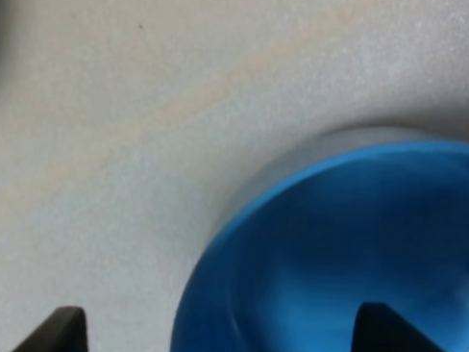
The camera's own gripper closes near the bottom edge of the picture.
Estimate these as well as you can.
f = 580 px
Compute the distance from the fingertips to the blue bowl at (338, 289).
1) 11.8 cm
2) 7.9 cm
2)
